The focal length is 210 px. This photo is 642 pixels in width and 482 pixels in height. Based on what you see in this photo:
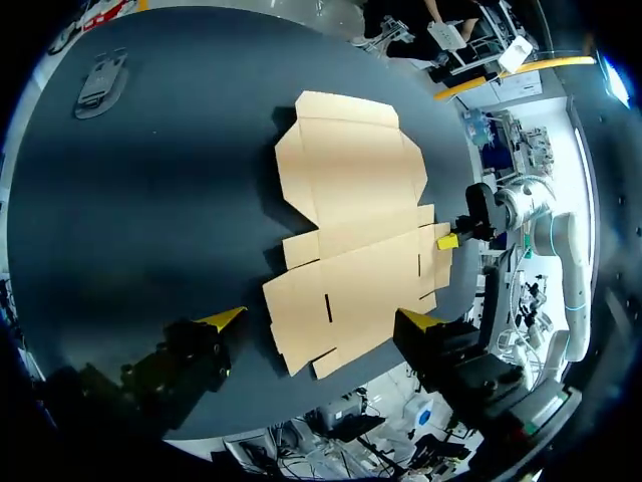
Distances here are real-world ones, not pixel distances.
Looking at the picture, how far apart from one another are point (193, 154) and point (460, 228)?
0.458m

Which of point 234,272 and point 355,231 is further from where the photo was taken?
point 355,231

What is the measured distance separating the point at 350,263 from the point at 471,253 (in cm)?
53.9

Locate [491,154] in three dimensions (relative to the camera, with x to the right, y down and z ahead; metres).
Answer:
(3.296, -1.597, 2.946)

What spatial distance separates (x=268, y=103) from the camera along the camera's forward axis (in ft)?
0.753

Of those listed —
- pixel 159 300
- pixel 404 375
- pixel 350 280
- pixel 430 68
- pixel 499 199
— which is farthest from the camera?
pixel 430 68

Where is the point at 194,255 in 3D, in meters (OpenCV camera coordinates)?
(-0.131, 0.020, 0.188)

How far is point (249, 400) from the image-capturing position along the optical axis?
206 millimetres

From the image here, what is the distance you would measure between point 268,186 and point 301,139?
75 millimetres

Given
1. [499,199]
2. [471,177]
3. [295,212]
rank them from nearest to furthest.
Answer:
1. [295,212]
2. [499,199]
3. [471,177]

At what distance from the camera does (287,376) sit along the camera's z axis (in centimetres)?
23.7

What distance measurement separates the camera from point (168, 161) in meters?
0.170

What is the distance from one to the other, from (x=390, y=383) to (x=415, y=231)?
6.082 feet

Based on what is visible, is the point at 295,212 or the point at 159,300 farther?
the point at 295,212

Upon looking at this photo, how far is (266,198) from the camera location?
9.09 inches

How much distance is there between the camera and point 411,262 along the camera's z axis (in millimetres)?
348

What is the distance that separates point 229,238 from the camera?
0.683 ft

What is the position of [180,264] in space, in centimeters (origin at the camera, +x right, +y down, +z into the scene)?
(-14.5, 2.9, 17.9)

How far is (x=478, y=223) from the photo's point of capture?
1.084 feet

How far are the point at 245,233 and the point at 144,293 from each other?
0.133 m

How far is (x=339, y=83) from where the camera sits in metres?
0.291

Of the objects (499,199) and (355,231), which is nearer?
(355,231)

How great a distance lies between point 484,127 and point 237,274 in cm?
391.8
